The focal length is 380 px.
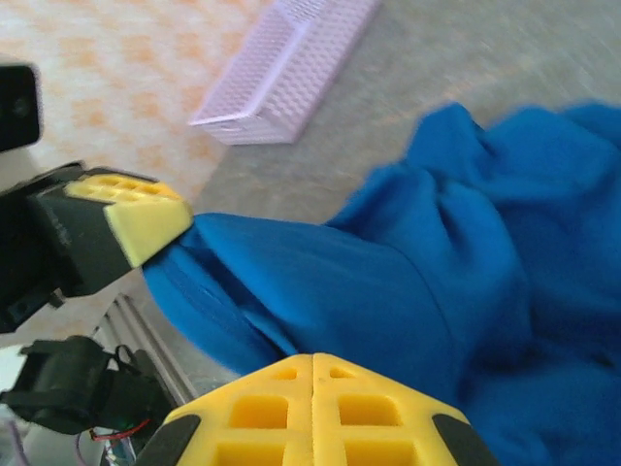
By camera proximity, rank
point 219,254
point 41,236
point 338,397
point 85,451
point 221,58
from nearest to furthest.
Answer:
point 338,397 < point 219,254 < point 41,236 < point 85,451 < point 221,58

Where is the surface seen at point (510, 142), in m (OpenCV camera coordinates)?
(0.139, -0.062, 0.266)

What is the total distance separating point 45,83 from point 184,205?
22.49 inches

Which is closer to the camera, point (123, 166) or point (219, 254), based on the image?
point (219, 254)

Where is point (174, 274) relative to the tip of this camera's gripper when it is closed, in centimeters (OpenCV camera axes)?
(-6.9, -1.3, 9.3)

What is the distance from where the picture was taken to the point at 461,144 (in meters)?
0.29

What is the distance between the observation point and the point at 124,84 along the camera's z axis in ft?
2.17

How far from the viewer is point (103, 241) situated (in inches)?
7.50

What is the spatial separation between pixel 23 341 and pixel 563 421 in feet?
2.55

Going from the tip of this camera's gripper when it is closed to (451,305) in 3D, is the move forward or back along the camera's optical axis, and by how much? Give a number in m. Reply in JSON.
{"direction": "forward", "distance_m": 0.100}

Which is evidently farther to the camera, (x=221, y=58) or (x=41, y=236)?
(x=221, y=58)

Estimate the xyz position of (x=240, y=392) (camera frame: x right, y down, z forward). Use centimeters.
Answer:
(-1.4, 3.1, 7.1)

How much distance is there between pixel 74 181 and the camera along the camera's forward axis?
0.681 feet

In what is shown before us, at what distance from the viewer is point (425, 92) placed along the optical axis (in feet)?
1.45

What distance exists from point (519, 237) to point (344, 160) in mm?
270

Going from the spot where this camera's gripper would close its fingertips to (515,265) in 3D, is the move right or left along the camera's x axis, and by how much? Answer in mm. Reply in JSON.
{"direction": "right", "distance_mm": 105}

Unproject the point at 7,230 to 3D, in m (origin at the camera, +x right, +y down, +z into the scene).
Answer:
(-0.149, 0.000, 0.183)

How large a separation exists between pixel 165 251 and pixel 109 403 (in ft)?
1.04

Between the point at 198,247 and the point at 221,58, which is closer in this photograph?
the point at 198,247

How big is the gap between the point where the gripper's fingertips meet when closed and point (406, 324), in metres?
0.10

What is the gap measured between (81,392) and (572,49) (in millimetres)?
575

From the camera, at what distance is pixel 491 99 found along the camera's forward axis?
37.1 cm

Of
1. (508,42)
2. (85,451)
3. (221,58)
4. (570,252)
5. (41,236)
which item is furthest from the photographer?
(221,58)

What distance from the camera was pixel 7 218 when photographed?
0.600ft

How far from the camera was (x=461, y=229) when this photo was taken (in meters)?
0.22

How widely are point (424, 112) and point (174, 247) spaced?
0.33m

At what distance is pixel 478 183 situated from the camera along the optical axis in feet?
0.88
